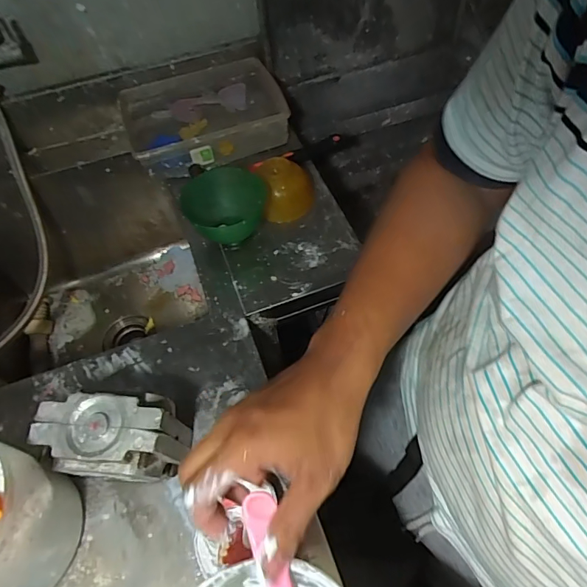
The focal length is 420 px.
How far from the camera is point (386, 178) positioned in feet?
3.263

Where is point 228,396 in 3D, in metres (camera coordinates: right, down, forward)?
(-0.079, 0.127, 0.519)

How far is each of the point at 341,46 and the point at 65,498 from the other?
85.9cm

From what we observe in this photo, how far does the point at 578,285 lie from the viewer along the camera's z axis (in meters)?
0.244

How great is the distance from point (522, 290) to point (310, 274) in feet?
1.186

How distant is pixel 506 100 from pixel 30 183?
2.451ft

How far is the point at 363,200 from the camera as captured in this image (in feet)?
3.448

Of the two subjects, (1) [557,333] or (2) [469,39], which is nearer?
(1) [557,333]

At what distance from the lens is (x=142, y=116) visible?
77.2 centimetres

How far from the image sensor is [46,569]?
418 mm

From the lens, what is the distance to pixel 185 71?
0.760 metres

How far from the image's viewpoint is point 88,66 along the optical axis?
737 millimetres

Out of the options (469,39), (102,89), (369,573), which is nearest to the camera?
(102,89)

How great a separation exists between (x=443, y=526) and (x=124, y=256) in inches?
32.84

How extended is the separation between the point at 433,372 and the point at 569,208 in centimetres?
18.0

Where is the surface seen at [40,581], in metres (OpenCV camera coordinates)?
(-0.247, 0.281, 0.412)

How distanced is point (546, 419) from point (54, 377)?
0.541m

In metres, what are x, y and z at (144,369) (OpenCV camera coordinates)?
(-0.192, 0.099, 0.546)

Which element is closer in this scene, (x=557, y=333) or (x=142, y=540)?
(x=557, y=333)

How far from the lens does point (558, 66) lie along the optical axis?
26.0 centimetres

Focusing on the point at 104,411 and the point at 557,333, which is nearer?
the point at 557,333

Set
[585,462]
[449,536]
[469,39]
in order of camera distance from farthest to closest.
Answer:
1. [469,39]
2. [449,536]
3. [585,462]

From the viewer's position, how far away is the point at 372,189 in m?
1.036
